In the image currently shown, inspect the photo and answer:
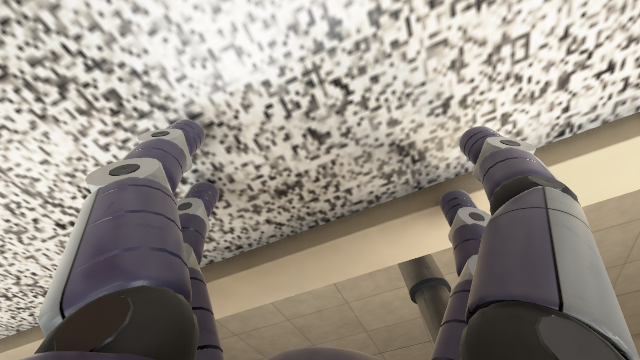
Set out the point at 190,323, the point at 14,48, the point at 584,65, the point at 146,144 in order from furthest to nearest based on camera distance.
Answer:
the point at 584,65 > the point at 14,48 > the point at 146,144 > the point at 190,323

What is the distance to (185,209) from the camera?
0.576 ft

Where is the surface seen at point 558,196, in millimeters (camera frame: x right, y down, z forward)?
(91, 6, 87)

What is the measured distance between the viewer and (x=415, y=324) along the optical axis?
2.389 m

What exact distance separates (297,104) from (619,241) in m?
3.009

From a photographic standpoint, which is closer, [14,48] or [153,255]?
[153,255]

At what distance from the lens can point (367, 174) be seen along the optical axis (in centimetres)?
23.4

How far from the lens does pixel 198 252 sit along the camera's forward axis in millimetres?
152

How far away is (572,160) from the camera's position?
203 mm

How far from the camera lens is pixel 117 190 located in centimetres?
8.8

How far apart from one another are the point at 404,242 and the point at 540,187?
16.7cm

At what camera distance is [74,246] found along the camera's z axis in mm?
67

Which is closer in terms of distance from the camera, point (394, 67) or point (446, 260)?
point (394, 67)

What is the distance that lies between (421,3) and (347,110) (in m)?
0.088

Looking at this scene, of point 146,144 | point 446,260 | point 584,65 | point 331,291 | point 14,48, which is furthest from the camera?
point 331,291

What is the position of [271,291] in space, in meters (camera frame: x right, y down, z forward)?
(-0.060, 0.137, 0.281)

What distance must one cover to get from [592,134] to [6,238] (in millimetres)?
614

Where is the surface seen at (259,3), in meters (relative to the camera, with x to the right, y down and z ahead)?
(-0.041, -0.121, 0.156)

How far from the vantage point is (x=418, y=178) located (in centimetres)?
24.0

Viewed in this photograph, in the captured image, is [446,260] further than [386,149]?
Yes

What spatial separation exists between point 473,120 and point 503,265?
187 mm

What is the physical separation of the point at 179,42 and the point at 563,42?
0.294m

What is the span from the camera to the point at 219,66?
0.175 metres
